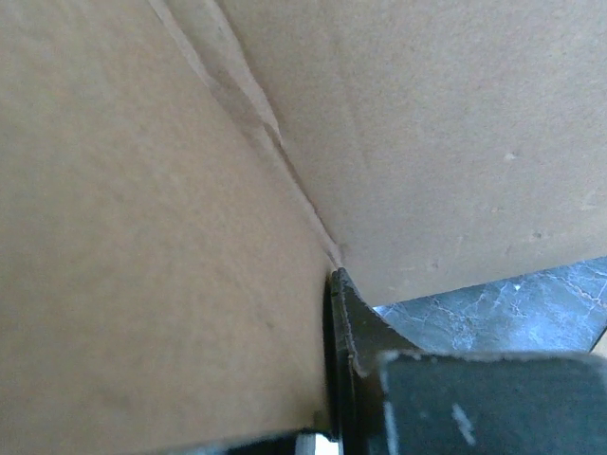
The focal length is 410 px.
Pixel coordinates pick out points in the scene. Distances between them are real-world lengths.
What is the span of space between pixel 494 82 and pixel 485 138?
0.021 meters

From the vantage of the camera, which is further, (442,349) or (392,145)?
(442,349)

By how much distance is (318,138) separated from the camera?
13.7 centimetres

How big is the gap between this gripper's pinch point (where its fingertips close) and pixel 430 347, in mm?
96

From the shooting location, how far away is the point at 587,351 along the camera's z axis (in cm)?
18.7

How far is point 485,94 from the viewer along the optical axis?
126mm

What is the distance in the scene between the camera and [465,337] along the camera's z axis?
206 millimetres

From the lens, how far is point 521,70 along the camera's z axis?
4.72 inches

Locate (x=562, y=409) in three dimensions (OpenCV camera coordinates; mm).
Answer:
(20, 14, 29)

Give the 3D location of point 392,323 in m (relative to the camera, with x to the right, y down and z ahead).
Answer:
(0.049, 0.052, 0.221)

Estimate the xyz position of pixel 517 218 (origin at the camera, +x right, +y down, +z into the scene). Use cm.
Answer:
(9.2, -0.4, 17.0)

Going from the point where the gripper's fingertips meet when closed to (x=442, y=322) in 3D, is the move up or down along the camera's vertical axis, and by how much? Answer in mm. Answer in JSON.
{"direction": "down", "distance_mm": 33}

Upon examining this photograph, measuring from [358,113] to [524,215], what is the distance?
0.091m

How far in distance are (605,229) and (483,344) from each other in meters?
0.079

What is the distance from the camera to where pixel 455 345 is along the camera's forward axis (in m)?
0.206

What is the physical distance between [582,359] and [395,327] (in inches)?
7.67

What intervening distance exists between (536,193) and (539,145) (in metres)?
0.025

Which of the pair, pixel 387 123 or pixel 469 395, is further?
pixel 387 123

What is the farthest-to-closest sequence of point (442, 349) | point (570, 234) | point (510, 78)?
point (442, 349)
point (570, 234)
point (510, 78)

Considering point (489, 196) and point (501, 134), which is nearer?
point (501, 134)

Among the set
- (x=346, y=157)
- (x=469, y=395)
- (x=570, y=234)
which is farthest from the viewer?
(x=570, y=234)

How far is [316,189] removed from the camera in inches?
5.90

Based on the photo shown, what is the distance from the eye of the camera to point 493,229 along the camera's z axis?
6.91 inches

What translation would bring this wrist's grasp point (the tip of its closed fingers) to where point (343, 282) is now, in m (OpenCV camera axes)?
(0.004, 0.000, -0.023)

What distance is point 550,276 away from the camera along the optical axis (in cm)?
20.2

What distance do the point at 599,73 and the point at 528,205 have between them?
5.8 centimetres

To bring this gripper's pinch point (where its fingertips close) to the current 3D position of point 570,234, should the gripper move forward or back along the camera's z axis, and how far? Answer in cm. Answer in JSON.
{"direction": "forward", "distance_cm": 3.3}
